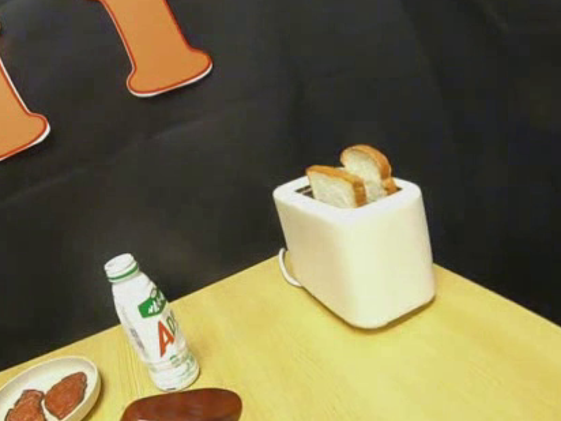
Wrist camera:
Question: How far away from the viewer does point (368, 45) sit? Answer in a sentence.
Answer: The estimated depth of point (368, 45) from the camera is 0.822 meters.

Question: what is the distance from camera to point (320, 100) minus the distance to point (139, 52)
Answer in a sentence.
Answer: The depth of point (320, 100) minus the depth of point (139, 52) comes out to 0.121 meters.

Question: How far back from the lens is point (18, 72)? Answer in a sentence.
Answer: In camera coordinates, point (18, 72) has a depth of 0.617 meters.

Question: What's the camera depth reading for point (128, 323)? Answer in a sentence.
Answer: Along the camera's viewing axis, point (128, 323) is 0.447 meters out.

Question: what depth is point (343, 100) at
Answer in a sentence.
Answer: Point (343, 100) lies at roughly 0.824 meters from the camera.

